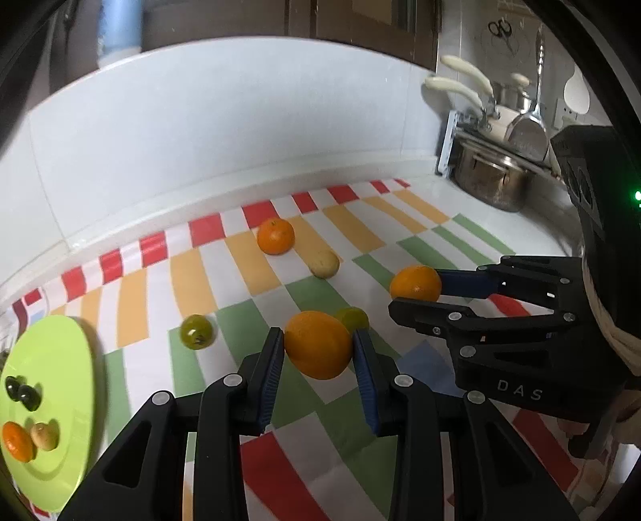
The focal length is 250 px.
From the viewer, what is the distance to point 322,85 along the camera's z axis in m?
0.276

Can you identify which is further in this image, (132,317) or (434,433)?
(132,317)

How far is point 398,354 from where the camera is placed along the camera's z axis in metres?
0.178

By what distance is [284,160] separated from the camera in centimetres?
32.7

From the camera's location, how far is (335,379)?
0.164 meters

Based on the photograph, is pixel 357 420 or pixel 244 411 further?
pixel 357 420

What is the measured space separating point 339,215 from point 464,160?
13.30 inches

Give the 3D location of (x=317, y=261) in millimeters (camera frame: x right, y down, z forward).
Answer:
(0, -11, 231)

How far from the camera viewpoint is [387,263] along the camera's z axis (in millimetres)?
260

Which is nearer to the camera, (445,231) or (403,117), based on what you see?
(445,231)

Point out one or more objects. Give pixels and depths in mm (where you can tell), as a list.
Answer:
- green plate (56, 360)
- steel pot (491, 180): 383 mm
- tan round fruit (325, 263): 230 mm

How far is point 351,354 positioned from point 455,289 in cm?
9.4

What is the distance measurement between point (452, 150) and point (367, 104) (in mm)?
254

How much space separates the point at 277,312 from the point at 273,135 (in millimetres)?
238

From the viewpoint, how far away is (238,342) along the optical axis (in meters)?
0.184

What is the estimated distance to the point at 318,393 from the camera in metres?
0.156

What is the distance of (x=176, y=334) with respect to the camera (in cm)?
18.4

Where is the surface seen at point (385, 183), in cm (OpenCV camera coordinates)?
(12.2, -16.0, 41.2)
